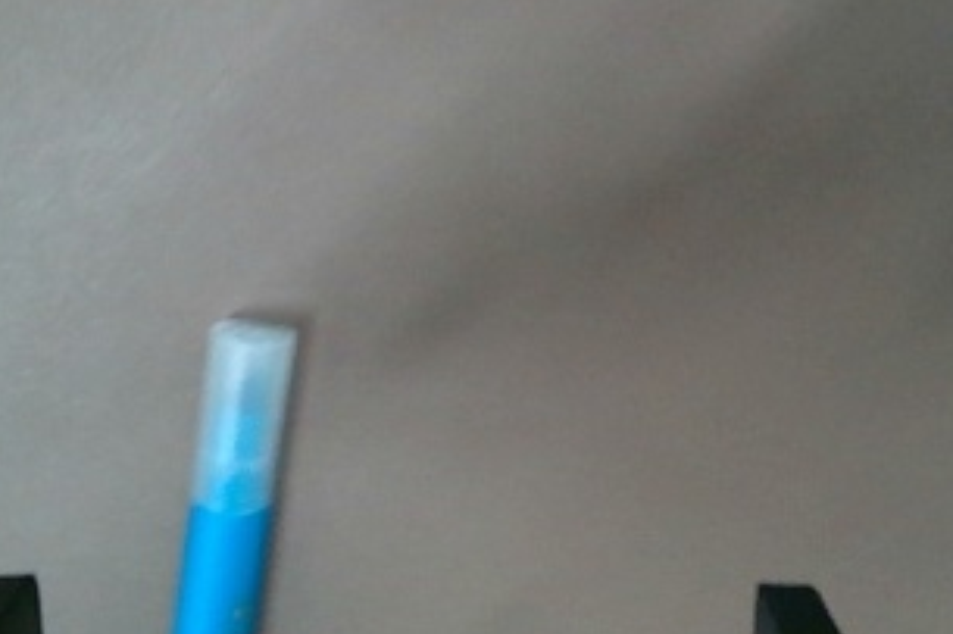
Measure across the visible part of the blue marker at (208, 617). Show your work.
Actual size ≈ 1.8 cm
Edge pixels: (174, 613), (261, 625)
Size in the image = √((261 - 174)² + (625 - 613)²) = 88 px
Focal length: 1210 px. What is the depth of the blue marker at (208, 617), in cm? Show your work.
Distance = focal length · actual size / size in the image = 1210 · 1.8 / 88 = 24.8 cm
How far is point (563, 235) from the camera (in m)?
0.239
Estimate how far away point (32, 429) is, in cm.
24.6
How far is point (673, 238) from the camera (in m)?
0.239
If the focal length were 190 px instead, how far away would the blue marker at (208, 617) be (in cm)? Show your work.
Distance = focal length · actual size / size in the image = 190 · 1.8 / 88 = 3.9 cm
